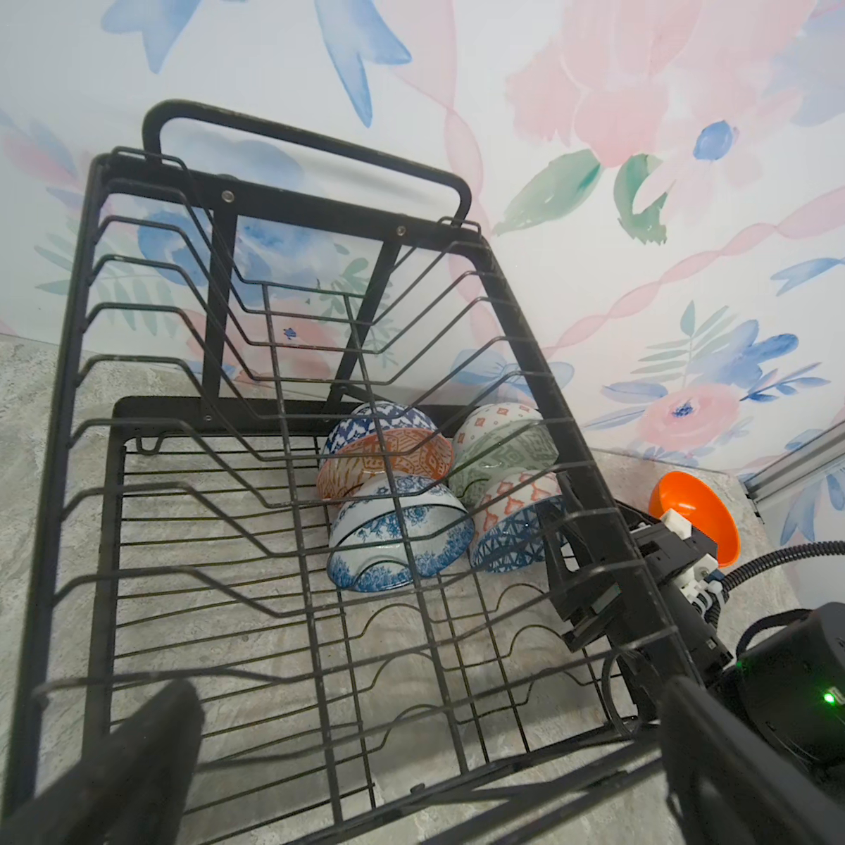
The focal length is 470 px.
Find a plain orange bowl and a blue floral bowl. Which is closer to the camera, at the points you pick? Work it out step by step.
Plain orange bowl: pixel (684, 494), depth ~ 58.2 cm
Blue floral bowl: pixel (369, 570), depth ~ 38.6 cm
Compare the depths: 38.6 < 58.2
Closer: blue floral bowl
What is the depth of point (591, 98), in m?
0.33
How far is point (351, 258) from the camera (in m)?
0.40
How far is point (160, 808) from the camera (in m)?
0.08
